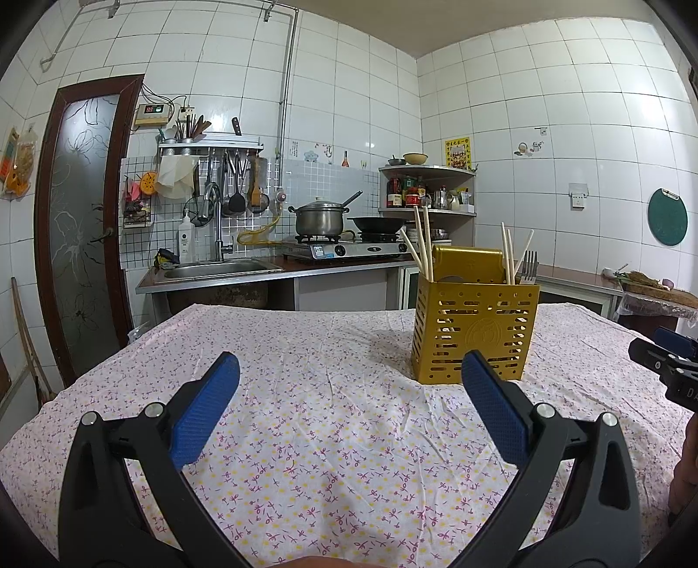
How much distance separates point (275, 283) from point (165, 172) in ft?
2.56

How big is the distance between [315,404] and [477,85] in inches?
97.28

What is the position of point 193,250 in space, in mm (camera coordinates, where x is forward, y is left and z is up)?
(1276, 833, 153)

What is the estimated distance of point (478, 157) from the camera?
1.80 m

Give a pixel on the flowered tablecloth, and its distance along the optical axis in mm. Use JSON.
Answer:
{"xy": [327, 393], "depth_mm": 290}

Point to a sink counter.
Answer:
(218, 273)

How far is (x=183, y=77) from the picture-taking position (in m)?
1.02

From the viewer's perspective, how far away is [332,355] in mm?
381

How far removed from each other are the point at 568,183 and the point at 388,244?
4.369 ft

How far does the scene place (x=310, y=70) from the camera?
1488mm

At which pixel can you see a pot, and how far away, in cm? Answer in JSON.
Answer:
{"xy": [320, 220], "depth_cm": 130.7}

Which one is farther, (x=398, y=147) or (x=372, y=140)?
(x=398, y=147)

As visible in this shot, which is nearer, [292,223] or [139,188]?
[139,188]

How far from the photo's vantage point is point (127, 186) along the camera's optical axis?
3.255ft

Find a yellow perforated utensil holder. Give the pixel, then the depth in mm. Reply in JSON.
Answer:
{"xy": [473, 332], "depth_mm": 293}

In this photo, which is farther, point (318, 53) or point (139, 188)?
point (318, 53)

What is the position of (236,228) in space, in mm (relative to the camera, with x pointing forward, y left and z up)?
(1385, 620, 281)

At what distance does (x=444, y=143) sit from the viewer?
2.03 m

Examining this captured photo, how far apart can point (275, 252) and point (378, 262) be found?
2.125 feet

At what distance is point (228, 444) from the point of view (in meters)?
0.19

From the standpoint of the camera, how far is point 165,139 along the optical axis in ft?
3.35
